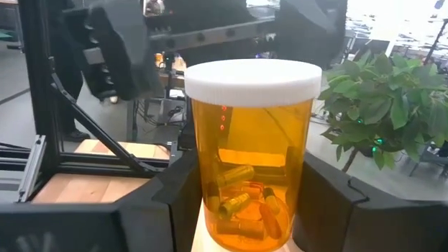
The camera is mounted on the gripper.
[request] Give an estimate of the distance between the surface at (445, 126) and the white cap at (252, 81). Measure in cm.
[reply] It's about 39cm.
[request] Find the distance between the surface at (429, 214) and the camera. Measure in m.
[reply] Close to 0.04m.
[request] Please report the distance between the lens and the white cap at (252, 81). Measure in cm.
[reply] The camera is 7cm from the white cap at (252, 81).
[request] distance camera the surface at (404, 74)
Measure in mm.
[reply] Maybe 324mm.
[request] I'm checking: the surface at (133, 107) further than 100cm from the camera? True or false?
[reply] True.
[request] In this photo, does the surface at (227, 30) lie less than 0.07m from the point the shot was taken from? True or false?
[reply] False.
